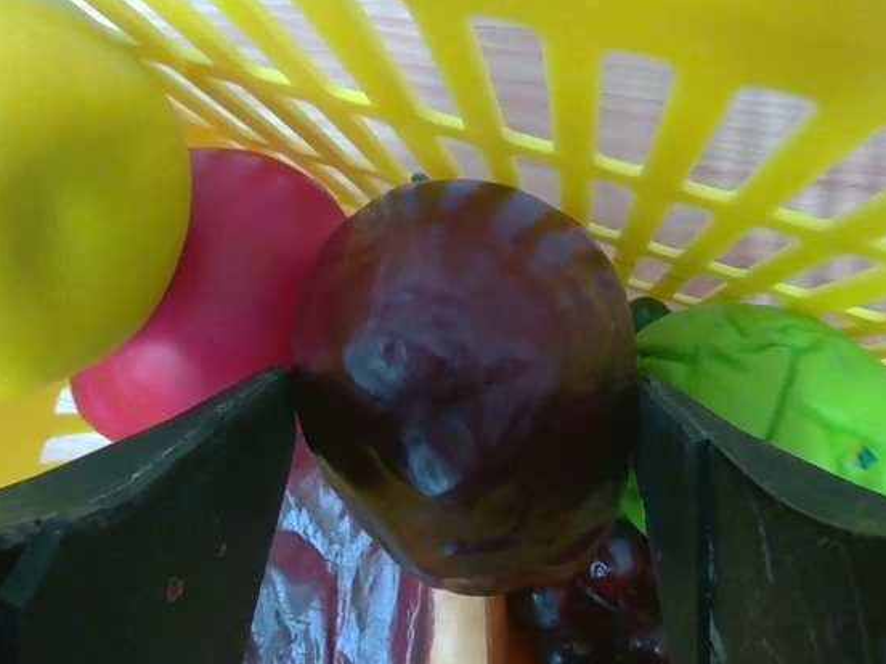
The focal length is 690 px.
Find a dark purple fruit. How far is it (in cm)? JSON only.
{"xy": [464, 369], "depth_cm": 11.5}
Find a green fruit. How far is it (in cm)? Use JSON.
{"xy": [782, 376], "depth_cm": 13.9}
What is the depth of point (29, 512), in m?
0.072
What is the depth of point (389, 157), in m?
0.151
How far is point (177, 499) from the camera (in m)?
0.094
